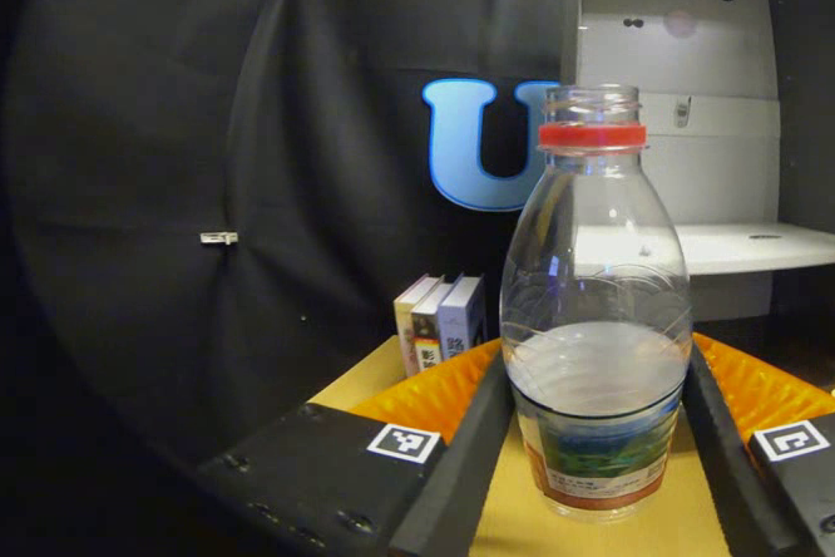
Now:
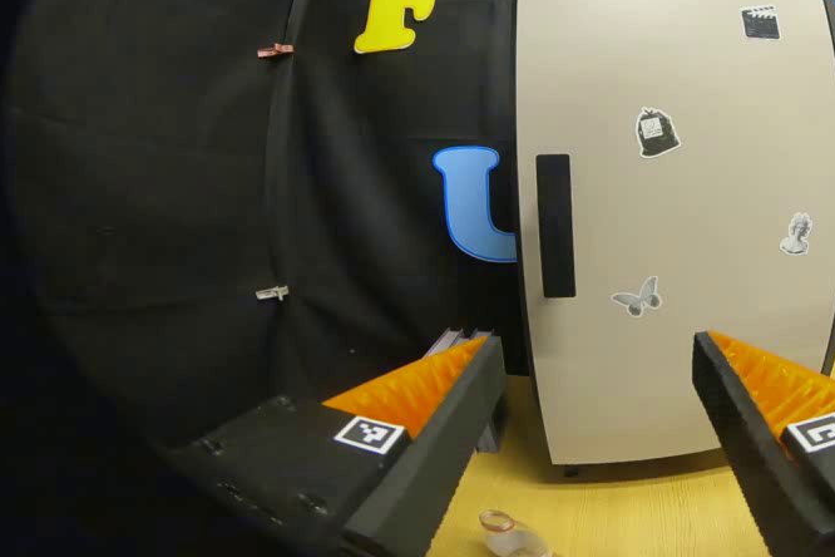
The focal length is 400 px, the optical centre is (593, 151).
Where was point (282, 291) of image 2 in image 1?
[230, 237]
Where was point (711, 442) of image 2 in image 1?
hidden
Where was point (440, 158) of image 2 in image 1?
[431, 90]
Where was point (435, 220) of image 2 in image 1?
[416, 159]
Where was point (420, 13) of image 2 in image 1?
out of view
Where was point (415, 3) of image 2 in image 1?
out of view
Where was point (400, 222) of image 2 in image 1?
[375, 161]
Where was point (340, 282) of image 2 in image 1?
[297, 231]
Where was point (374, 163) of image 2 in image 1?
[355, 95]
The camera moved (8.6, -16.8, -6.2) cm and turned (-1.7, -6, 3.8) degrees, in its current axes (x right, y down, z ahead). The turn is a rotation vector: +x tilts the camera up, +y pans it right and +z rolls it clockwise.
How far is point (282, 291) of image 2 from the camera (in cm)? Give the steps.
Match in image 1: (230, 237)
Lens distortion: too large to triangulate
Depth by eye ≈ 77.4 cm
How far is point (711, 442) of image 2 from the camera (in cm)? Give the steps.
Match in image 1: hidden, so can't triangulate
Depth by eye ≈ 40.0 cm
